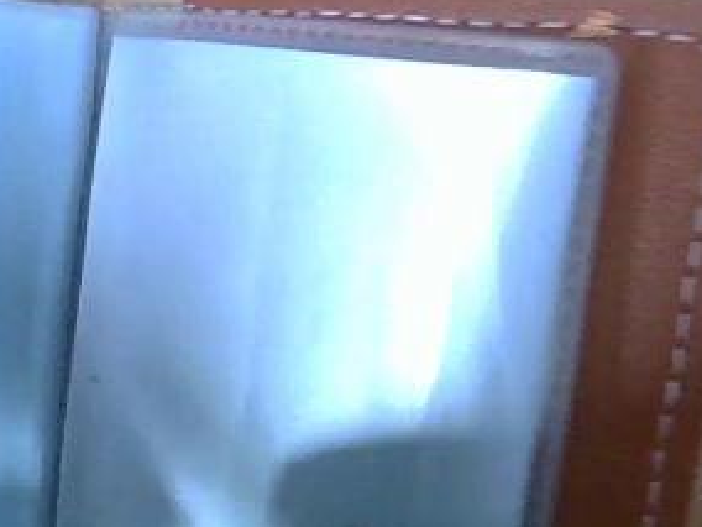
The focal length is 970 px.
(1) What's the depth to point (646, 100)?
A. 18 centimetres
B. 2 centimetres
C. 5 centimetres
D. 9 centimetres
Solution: D. 9 centimetres
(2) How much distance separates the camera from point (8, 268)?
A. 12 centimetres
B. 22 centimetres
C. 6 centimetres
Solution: A. 12 centimetres
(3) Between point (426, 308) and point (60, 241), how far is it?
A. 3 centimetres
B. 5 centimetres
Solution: B. 5 centimetres
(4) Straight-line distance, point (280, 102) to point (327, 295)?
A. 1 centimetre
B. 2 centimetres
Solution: B. 2 centimetres
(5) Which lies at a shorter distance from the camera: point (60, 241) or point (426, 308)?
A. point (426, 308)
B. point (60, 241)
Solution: A. point (426, 308)
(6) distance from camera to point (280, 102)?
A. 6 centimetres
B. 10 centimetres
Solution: B. 10 centimetres
